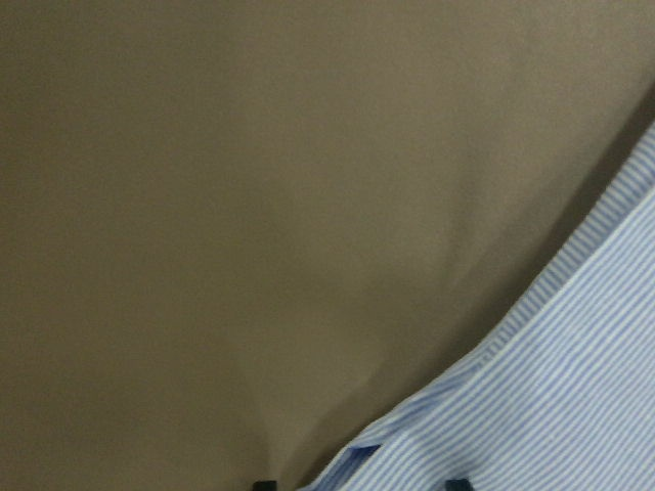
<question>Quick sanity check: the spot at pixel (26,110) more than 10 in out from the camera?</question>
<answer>No.</answer>
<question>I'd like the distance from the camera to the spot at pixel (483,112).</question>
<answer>~6.1 in.</answer>
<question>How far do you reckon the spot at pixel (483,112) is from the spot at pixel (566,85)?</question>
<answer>~1.1 in.</answer>
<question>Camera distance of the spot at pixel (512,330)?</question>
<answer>~5.8 in.</answer>
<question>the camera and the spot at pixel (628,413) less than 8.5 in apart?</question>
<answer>Yes.</answer>
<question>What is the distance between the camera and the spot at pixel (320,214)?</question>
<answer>~6.1 in.</answer>
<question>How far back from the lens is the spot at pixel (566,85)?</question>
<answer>~6.1 in.</answer>
